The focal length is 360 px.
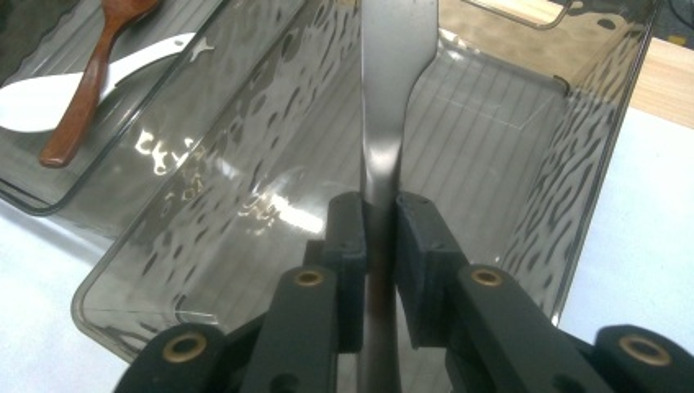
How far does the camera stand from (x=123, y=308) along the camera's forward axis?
146 millimetres

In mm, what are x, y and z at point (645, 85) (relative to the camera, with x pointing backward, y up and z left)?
(-258, 81, -219)

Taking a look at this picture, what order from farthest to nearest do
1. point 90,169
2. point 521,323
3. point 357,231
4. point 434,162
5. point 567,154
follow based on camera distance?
point 434,162 > point 567,154 > point 90,169 > point 357,231 > point 521,323

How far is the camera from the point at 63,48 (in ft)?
0.838

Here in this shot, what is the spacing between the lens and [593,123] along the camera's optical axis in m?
0.178

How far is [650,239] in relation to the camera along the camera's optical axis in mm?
214

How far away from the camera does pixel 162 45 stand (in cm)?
24.1

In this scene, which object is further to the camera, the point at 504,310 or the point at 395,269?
the point at 395,269

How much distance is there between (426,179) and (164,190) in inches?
5.80

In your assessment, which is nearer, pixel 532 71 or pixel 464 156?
pixel 464 156

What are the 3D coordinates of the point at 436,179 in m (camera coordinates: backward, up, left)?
(-0.223, 0.011, -0.056)

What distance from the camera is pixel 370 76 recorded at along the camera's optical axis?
0.082 m

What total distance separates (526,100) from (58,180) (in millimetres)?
310

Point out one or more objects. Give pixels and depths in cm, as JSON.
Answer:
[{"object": "table knife", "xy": [392, 105], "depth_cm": 8.4}, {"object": "open bin", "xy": [506, 123], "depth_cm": 23.6}]

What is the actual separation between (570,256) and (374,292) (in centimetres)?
8.9

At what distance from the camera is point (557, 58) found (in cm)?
23.4

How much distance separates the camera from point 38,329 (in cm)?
19.4

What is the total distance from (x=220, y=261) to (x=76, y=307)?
0.085 metres
